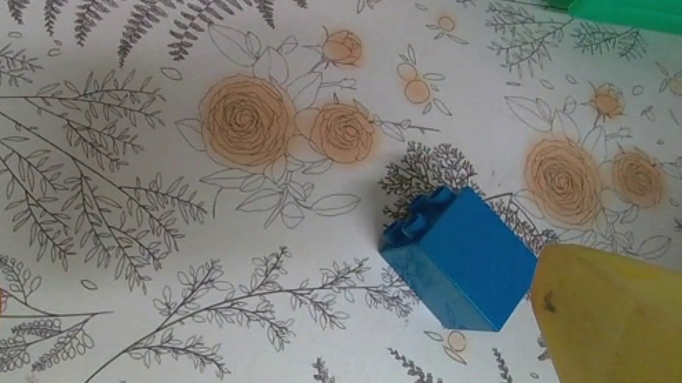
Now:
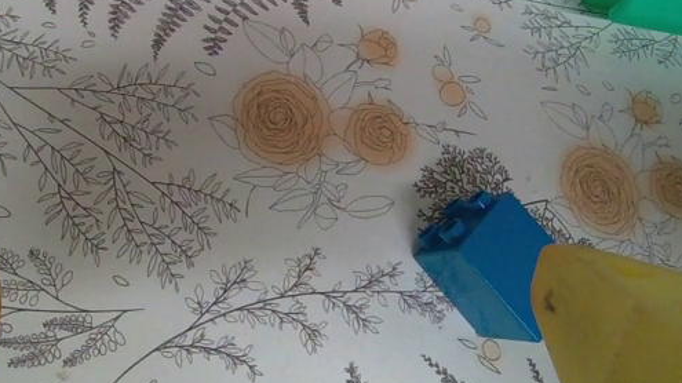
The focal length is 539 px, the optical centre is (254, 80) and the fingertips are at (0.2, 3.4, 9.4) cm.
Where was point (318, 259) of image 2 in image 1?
[285, 258]
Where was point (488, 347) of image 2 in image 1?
[454, 339]
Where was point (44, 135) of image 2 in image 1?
[12, 144]
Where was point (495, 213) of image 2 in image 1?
[458, 208]
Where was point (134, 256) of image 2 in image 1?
[102, 260]
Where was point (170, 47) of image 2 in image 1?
[136, 53]
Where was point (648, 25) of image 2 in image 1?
[608, 19]
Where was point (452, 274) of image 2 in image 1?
[418, 269]
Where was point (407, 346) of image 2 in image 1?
[373, 340]
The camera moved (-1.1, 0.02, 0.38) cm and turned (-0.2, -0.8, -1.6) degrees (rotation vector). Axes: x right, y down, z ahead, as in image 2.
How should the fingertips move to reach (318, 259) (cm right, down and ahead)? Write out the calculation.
In image 1: (285, 258)
Lens distortion: small
Corrected for the turn = (285, 258) rotated by (0.2, 0.8, 1.6) degrees = (288, 257)
Parallax in x = 288 − 318 = -30 px
Pixels from centre = 288 − 254 = 34 px
Depth = (focal length × move right − pixels from centre × move ahead) / parallax = (539 × (-1.1) − 34 × 0.38) / (-30) = (-592.9 − 12.92) / (-30) = -605.82 / (-30) = 20.2 cm
Right of the camera = (x − centre x) × depth / focal length = (318 − 254) × 20.2 / 539 = 2.4 cm
Down from the camera = (y − centre y) × depth / focal length = (259 − 80) × 20.2 / 539 = 6.7 cm
From the fingertips = (right, down, depth) − fingertips = (2.4, 6.7, 20.2) − (0.2, 3.4, 9.4) = (2.2, 3.3, 10.8) cm
If I closed now, would that point be between the fingertips? no
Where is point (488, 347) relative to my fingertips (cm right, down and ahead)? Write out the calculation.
In image 1: (454, 339)
Lens distortion: small
Corrected for the turn = (454, 339) rotated by (0.2, 0.8, 1.6) degrees = (455, 344)
Parallax in x = 455 − 488 = -33 px
Pixels from centre = 455 − 254 = 201 px
Depth = (focal length × move right − pixels from centre × move ahead) / parallax = (539 × (-1.1) − 201 × 0.38) / (-33) = (-592.9 − 76.38) / (-33) = -669.28 / (-33) = 20.3 cm
Right of the camera ≈ 8.9 cm
Down from the camera ≈ 10.2 cm
From the fingertips = (right, down, depth) − fingertips = (8.9, 10.2, 20.3) − (0.2, 3.4, 9.4) = (8.7, 6.8, 10.9) cm
If I closed now, would that point be between the fingertips? no
